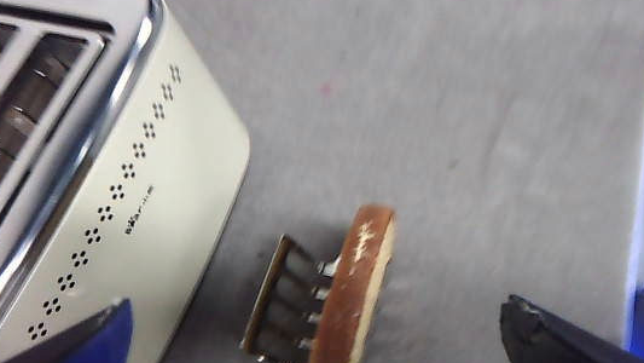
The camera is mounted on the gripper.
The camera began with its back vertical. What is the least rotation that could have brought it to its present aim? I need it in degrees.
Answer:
61
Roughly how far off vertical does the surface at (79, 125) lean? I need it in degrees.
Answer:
80
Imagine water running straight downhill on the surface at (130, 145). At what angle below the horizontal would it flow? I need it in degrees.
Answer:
90
